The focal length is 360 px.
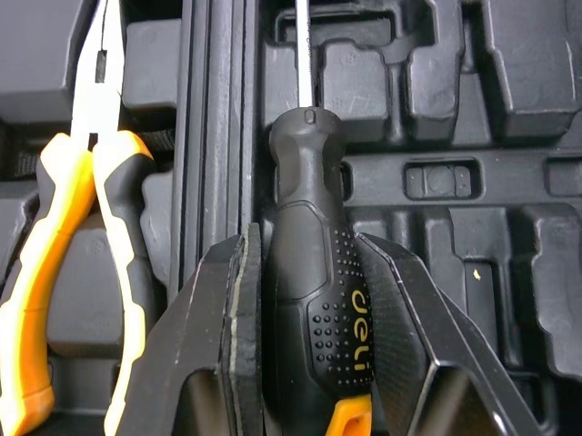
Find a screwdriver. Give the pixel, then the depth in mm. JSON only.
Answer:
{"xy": [309, 272], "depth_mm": 79}

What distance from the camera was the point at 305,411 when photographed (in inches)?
2.81

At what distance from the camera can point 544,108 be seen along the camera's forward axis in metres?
0.10

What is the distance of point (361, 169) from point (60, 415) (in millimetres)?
128

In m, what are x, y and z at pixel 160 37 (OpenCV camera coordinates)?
(-0.045, -0.061, 0.121)

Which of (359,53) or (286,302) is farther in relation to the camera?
(359,53)

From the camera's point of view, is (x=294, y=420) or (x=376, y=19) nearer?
(x=294, y=420)

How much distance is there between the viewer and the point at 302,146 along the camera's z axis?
0.09m

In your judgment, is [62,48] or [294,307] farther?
[62,48]

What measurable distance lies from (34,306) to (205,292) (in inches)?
3.18

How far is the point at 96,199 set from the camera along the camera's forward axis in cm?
12.1

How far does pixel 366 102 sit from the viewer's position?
112 mm

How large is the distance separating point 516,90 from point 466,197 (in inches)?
1.38

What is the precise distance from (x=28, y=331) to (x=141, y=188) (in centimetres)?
5.6

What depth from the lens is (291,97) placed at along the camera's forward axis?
0.12 m

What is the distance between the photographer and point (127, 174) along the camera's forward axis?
11.2 centimetres

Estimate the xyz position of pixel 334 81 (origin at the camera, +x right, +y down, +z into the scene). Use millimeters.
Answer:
(14, -44, 114)

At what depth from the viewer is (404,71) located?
115 mm
